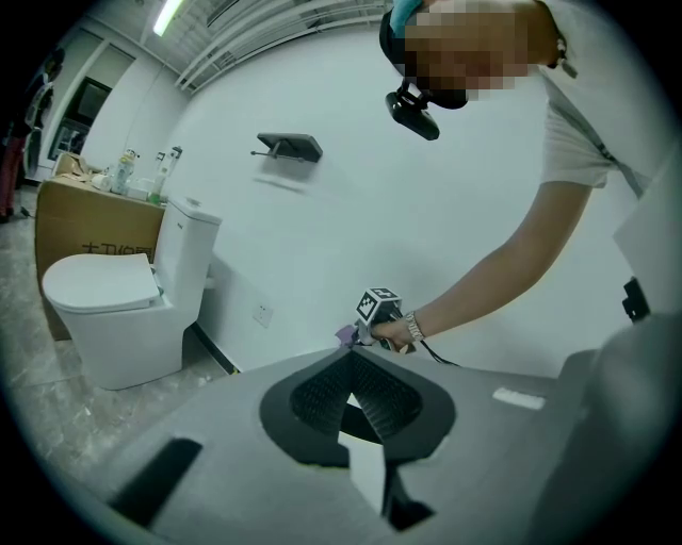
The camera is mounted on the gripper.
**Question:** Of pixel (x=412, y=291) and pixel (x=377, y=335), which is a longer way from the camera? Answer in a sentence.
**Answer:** Of pixel (x=412, y=291) and pixel (x=377, y=335), the one with the larger depth is pixel (x=412, y=291).

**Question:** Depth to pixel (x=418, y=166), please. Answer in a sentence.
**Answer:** The range from the camera to pixel (x=418, y=166) is 43.4cm.

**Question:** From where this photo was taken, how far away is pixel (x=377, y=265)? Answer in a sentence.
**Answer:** The photo places pixel (x=377, y=265) at a depth of 46.5cm.

